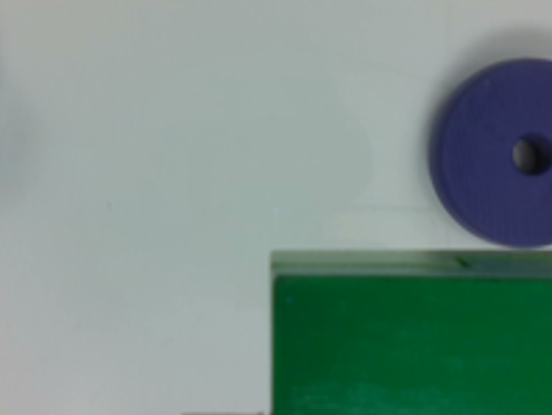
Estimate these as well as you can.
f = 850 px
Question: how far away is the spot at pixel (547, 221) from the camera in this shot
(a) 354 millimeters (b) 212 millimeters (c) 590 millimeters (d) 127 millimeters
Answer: (a)

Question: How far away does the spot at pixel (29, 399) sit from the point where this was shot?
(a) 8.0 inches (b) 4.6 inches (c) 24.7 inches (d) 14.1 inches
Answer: (d)

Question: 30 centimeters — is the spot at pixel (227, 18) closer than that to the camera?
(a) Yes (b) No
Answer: (b)

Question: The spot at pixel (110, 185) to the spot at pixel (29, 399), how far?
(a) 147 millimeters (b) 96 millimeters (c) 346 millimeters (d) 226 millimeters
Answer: (b)

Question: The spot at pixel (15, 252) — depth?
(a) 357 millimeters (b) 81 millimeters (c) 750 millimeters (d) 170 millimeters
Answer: (a)

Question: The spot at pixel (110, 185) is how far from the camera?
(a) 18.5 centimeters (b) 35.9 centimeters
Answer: (b)

